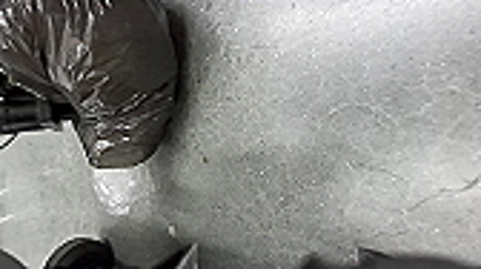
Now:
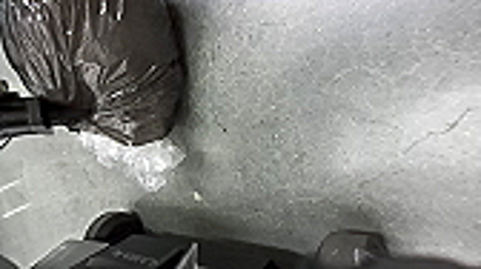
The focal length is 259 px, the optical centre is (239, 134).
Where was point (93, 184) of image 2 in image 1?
[69, 203]
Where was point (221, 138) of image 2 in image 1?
[202, 169]
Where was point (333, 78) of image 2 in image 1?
[328, 113]
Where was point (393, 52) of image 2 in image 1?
[399, 88]
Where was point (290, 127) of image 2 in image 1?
[277, 164]
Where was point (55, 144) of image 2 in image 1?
[39, 156]
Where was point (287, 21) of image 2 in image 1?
[279, 45]
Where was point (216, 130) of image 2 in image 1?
[196, 159]
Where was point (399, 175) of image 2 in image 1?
[403, 238]
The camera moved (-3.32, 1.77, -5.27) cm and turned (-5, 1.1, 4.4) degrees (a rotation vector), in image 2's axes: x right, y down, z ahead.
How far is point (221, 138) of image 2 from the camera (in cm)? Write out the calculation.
Same point in image 1: (202, 169)
Lens distortion: small
Without the rotation = (202, 169) rotated by (5, -1.1, -4.4) degrees = (199, 149)
Shift in x = 199 - 221 = -22 px
Pixels from centre = 199 - 239 = -40 px
Depth = (focal length * move right - pixels from centre * move ahead) / shift = (259 * (-3.32) - (-40) * (-5.27)) / (-22) = (-859.88 - 210.8) / (-22) = -1070.68 / (-22) = 48.7 cm
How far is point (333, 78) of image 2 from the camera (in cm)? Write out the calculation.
Same point in image 1: (328, 113)
Lens distortion: small
Without the rotation = (328, 113) rotated by (5, -1.1, -4.4) degrees = (321, 84)
Shift in x = 321 - 333 = -12 px
Pixels from centre = 321 - 239 = 82 px
Depth = (focal length * move right - pixels from centre * move ahead) / shift = (259 * (-3.32) - 82 * (-5.27)) / (-12) = (-859.88 - (-432.14)) / (-12) = -427.74 / (-12) = 35.6 cm
